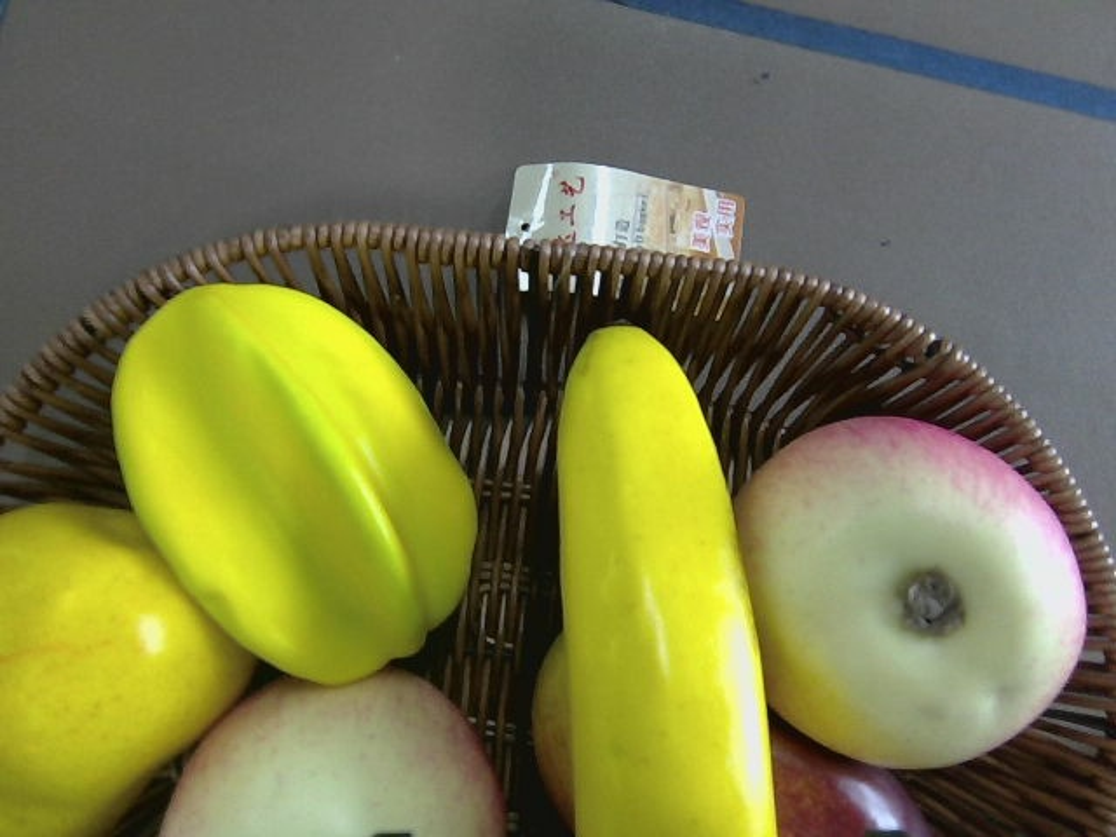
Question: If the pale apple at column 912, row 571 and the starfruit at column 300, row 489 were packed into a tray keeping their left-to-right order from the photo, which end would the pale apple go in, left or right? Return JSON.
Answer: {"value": "right"}

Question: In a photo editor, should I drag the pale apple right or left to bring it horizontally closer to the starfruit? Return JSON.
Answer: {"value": "left"}

